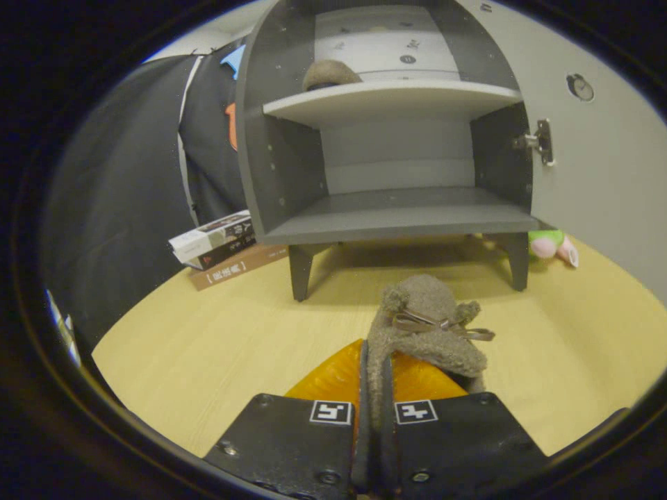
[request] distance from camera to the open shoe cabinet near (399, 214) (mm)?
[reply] 239
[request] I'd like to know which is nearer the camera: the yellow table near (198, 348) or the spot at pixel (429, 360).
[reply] spot at pixel (429, 360)
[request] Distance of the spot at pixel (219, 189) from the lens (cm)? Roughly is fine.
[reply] 80
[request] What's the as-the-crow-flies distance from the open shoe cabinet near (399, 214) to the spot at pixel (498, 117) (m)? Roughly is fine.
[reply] 0.24
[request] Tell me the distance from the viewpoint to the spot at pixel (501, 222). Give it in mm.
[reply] 173
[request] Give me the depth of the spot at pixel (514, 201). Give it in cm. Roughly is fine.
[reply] 23
